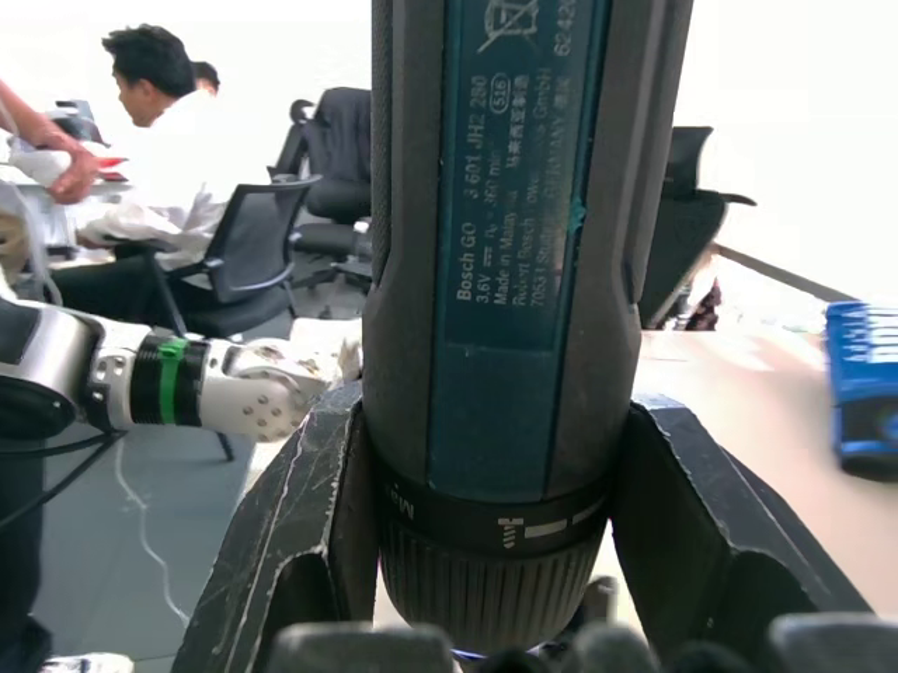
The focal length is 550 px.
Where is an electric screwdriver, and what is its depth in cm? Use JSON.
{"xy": [515, 209], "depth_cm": 5.9}
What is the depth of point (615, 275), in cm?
6.3
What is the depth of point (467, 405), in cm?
6.6
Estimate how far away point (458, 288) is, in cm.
6.2
